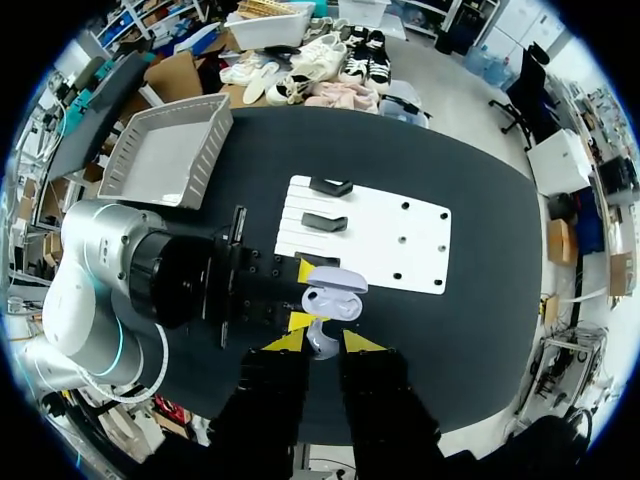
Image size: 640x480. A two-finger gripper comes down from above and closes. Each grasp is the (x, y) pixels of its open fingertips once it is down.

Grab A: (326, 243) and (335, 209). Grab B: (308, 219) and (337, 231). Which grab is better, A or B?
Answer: A

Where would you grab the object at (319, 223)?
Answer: [[321, 238], [325, 212]]

